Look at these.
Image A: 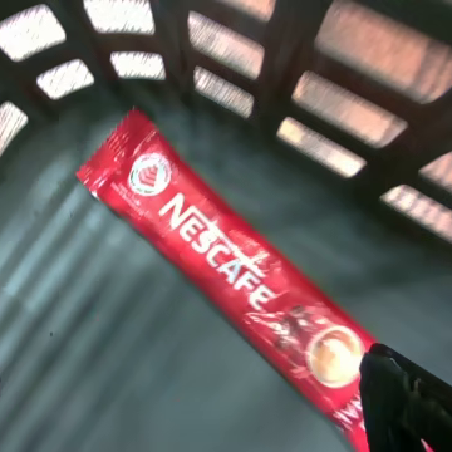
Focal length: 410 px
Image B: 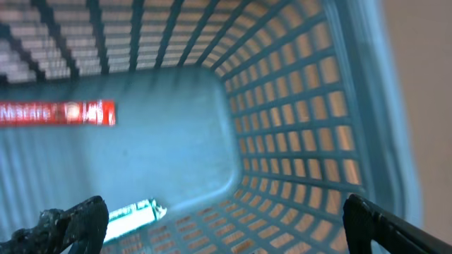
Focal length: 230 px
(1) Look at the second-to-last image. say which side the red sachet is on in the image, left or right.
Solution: right
